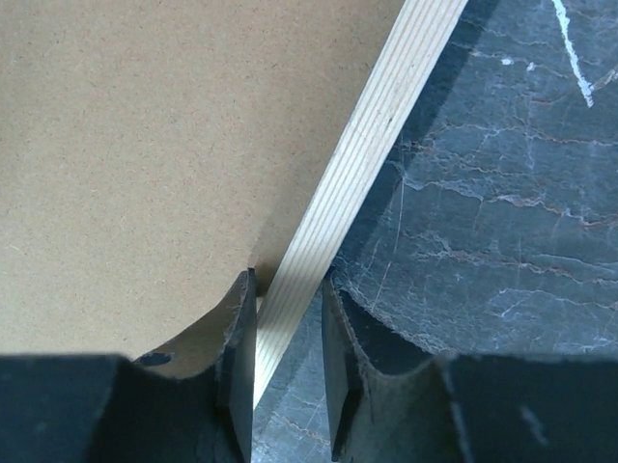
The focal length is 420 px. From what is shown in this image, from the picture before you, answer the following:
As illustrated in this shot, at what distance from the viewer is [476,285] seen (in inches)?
5.77

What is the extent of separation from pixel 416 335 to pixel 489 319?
2.6 cm

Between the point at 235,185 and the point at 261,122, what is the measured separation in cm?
2.4

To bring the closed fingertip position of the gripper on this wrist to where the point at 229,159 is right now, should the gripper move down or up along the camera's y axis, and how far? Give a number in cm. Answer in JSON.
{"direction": "up", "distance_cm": 4.3}

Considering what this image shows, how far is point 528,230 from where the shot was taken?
0.456 feet

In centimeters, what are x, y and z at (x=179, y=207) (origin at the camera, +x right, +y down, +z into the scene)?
(-4.8, -0.9, 15.4)

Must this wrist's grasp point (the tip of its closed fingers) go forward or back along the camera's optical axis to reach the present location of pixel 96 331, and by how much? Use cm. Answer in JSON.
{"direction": "forward", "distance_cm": 2.6}

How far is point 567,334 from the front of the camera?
14.5 centimetres

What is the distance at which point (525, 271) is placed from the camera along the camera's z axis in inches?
5.60

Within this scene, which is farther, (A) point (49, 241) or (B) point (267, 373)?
(A) point (49, 241)

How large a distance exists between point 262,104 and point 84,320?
0.393 ft

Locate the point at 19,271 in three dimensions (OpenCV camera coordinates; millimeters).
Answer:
(-126, 17, 176)

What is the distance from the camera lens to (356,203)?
0.440ft

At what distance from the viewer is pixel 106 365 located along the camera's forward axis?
0.110 ft

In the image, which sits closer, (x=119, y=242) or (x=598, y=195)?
(x=598, y=195)

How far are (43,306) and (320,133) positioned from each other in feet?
0.47

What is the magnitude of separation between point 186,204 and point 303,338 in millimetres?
69

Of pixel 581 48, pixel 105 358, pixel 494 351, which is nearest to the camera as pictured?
pixel 105 358

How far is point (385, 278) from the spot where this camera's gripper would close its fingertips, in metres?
0.03

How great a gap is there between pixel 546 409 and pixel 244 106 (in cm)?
12.9

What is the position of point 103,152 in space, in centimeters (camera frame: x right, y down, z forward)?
(-7.7, -3.0, 15.5)

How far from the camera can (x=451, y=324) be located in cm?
15.2

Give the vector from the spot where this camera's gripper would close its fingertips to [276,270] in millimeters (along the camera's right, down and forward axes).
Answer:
(-6, -3, 3)

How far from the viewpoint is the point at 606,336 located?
142 millimetres

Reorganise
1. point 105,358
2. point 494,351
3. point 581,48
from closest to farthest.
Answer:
point 105,358 → point 581,48 → point 494,351

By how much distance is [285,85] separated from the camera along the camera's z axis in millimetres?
137
